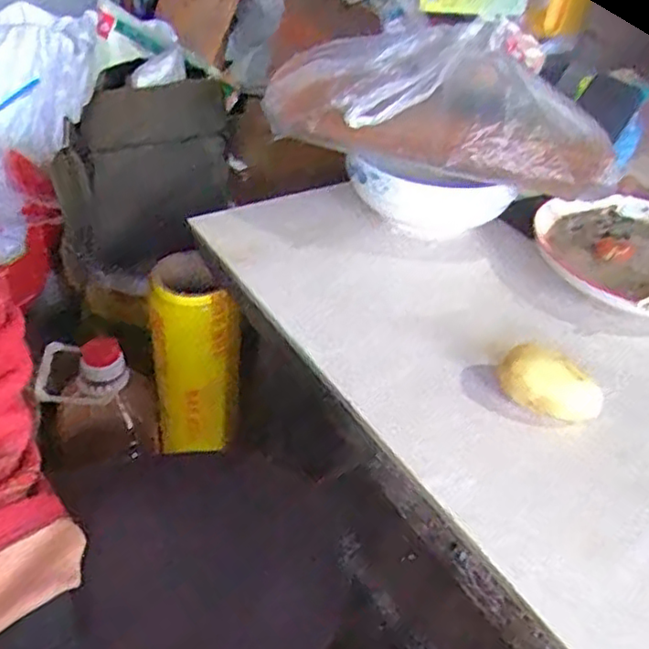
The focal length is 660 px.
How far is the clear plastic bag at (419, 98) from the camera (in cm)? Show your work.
Opposite edges: (268, 82), (615, 150)
True span ≈ 32.3 cm
Span in the image = √((615 − 268)² + (150 − 82)²) = 354 px
Depth = focal length × true span ÷ span in the image = 660 × 32.3 ÷ 354 = 60.2 cm
